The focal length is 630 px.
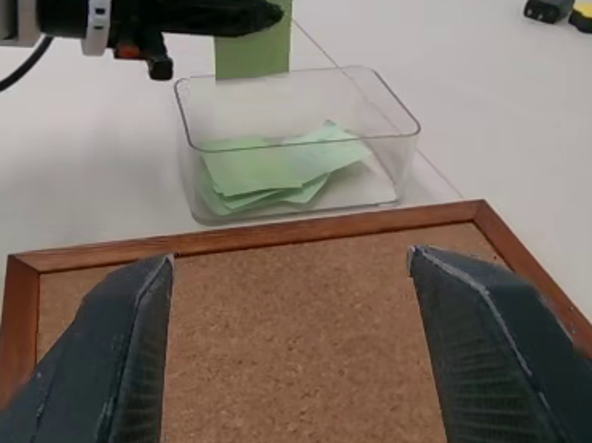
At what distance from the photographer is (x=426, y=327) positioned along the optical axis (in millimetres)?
102

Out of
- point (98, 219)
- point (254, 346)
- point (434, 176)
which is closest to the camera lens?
point (254, 346)

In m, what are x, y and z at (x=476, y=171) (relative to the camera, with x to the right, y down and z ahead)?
(0.140, -0.040, 0.509)

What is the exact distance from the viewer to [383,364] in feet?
1.07

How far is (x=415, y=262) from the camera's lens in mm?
105

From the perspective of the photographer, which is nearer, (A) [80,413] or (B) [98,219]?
(A) [80,413]

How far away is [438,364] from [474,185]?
416 mm

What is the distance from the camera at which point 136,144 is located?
0.48 metres

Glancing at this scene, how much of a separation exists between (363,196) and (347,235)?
0.06 meters

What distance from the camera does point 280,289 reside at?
35.9cm

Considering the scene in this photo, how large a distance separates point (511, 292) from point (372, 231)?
331mm

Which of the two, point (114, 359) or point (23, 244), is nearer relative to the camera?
point (114, 359)

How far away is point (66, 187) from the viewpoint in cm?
42.6

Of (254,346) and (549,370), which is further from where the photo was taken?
(254,346)

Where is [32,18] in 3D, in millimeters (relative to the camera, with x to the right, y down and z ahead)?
(-137, -106, 312)

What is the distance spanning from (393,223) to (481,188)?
0.359 feet

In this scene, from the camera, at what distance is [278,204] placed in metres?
0.43

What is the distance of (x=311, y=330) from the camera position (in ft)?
1.10

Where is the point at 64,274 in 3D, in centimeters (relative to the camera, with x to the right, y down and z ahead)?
(-13.5, 3.1, 35.5)

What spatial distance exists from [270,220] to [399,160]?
0.11m

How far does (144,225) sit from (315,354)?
0.15 meters

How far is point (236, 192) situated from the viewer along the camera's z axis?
0.42 m

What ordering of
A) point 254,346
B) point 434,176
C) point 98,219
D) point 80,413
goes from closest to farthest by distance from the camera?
point 80,413 < point 254,346 < point 98,219 < point 434,176
